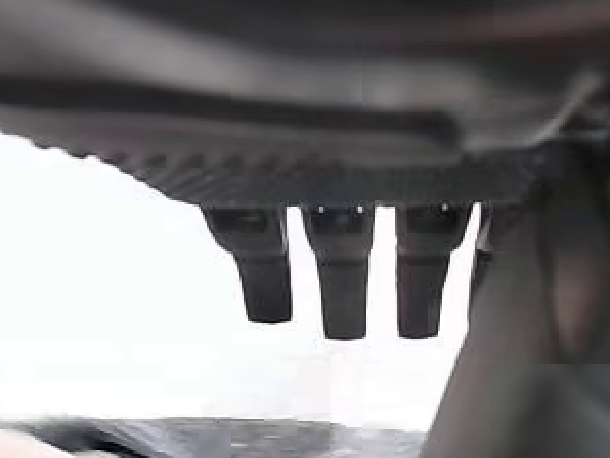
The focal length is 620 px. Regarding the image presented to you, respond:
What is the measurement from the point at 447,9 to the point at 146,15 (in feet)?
0.076

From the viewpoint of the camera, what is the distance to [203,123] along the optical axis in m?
0.062

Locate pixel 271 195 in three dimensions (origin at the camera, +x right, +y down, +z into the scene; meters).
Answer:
(-0.004, -0.004, 0.087)

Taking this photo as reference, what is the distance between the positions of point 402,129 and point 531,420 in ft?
0.093

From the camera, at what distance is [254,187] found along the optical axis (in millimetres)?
84

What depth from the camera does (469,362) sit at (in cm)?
6.6

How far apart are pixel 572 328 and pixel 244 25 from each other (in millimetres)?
36

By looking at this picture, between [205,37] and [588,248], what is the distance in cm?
3.6

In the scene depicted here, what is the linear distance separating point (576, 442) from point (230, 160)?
46 mm

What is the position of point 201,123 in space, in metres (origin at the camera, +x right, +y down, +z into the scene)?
(-0.009, -0.009, 0.062)

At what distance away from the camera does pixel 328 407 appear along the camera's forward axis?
0.525 metres

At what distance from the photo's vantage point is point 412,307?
0.192m

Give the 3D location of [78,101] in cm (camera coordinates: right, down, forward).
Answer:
(-2.0, -1.1, 6.2)

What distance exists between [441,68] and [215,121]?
0.021 m

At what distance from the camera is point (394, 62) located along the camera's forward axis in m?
0.053

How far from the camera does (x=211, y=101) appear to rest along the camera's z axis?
0.059 m

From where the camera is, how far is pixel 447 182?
7.3 centimetres

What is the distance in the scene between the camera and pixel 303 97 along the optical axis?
2.21 inches
